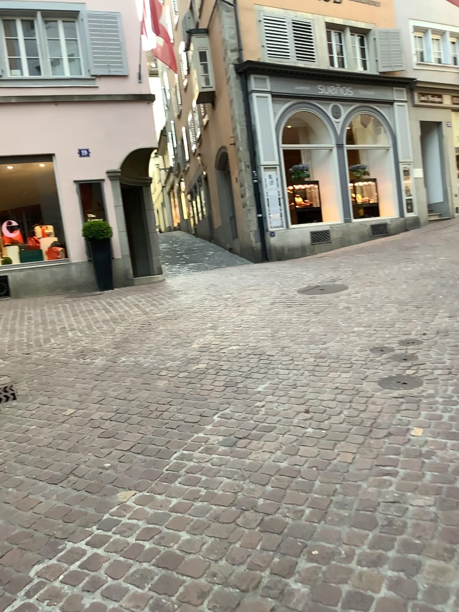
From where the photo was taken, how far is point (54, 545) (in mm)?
2184

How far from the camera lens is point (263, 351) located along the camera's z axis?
4.57m

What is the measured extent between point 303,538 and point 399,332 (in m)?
3.01

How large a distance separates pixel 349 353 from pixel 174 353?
5.31 feet

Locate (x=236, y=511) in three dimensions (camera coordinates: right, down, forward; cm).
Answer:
(4, 94, 225)

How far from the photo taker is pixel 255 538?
6.72ft

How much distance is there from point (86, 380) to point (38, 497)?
71.6 inches

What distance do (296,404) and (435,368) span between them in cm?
111

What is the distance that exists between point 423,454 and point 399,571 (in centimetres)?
85

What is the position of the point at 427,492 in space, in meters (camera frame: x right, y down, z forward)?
(0.85, 0.82, 2.17)

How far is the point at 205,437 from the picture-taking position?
3.02 meters

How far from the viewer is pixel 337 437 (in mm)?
2797

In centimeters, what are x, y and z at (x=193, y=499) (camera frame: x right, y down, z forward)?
(-16, 94, 239)

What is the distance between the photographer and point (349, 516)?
210cm

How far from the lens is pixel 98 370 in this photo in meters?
4.58

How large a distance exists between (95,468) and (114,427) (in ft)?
1.70

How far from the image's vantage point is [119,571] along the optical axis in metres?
1.97

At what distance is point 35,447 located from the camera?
3166mm
